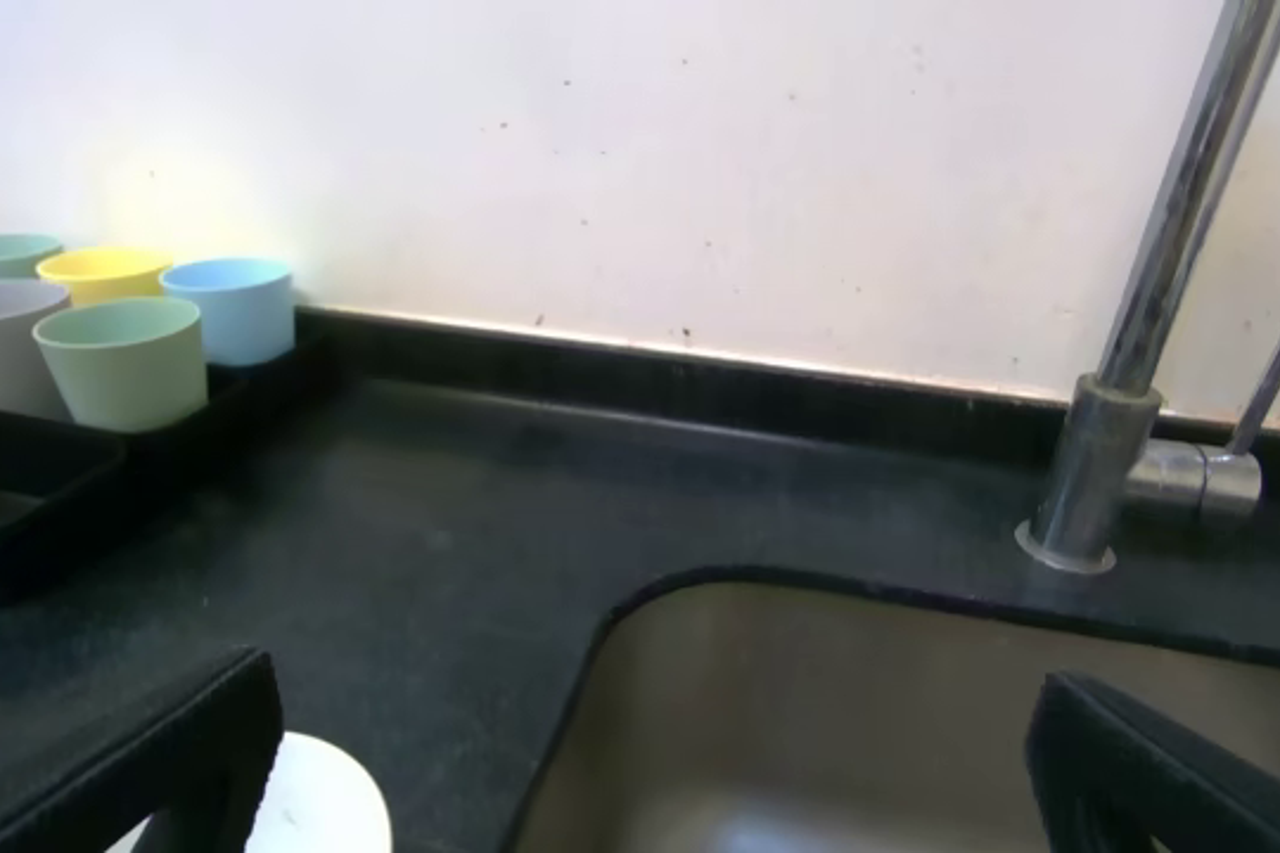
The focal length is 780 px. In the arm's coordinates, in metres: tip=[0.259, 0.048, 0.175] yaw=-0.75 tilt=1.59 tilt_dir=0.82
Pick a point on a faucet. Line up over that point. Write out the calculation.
Faucet: pixel (1141, 356)
Going straight down, the gripper lands: below the picture
Gap right in the picture ≈ 0.208 m
Gap up in the picture ≈ 0.246 m
Picture right, in the arm's axes = (cos(yaw), sin(yaw)) = (cos(-0.75), sin(-0.75)) = (0.732, -0.682)
Picture up, in the arm's axes = (-sin(yaw), cos(yaw)) = (0.682, 0.732)
Move = gap right * picture right + gap up * picture up = 0.208 * (0.732, -0.682) + 0.246 * (0.682, 0.732) = (0.320, 0.038) m
Target = tip + move = (0.259, 0.048) + (0.320, 0.038) = (0.579, 0.086) m
Length of the move = sqrt(0.320^2 + 0.038^2) = 0.322 m
Already lined up (within 0.02 m)? 0.322 >= 0.02, so no
